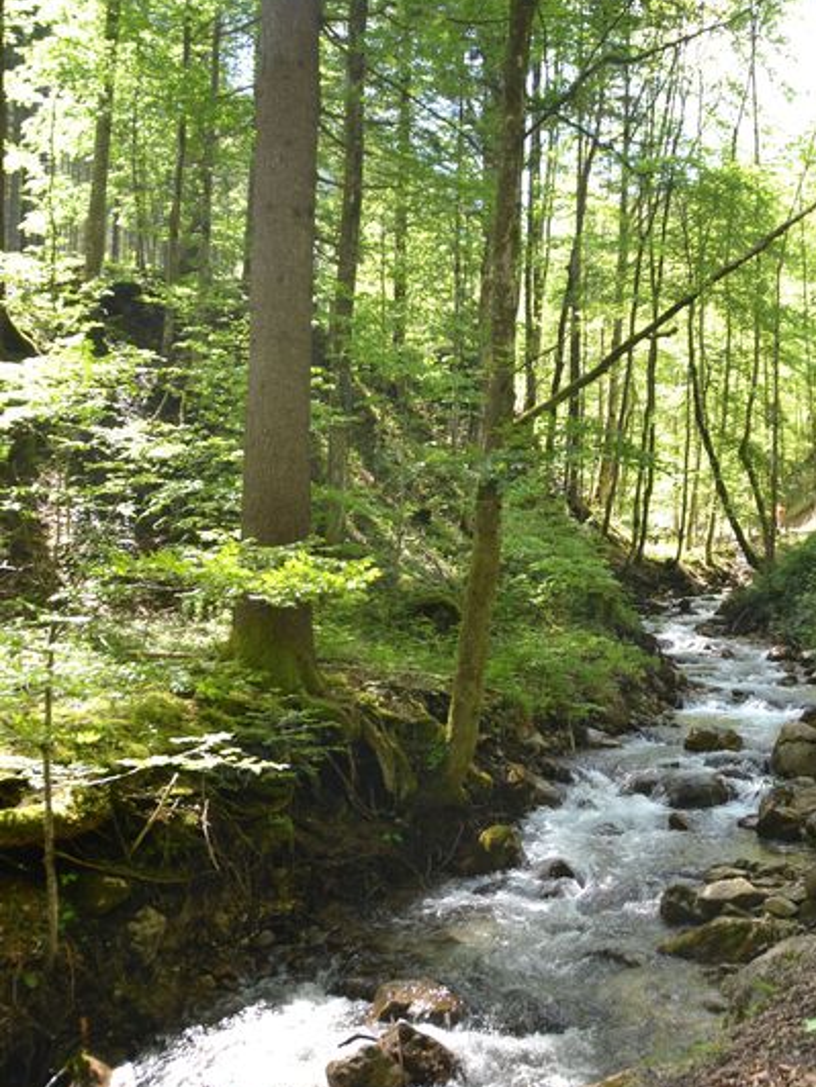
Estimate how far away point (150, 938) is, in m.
5.551
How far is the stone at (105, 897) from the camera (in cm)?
531.6
